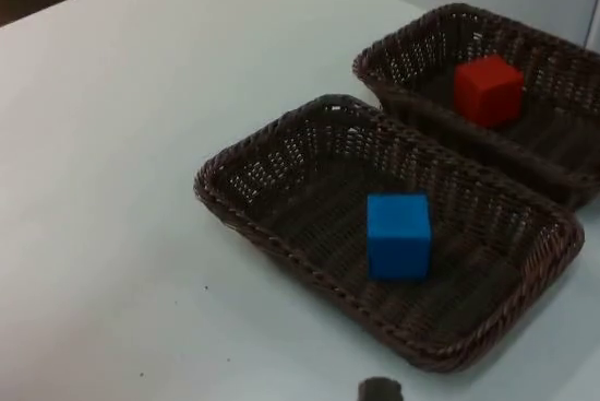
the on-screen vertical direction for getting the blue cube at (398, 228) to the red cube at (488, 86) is up
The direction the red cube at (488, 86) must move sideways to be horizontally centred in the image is left.
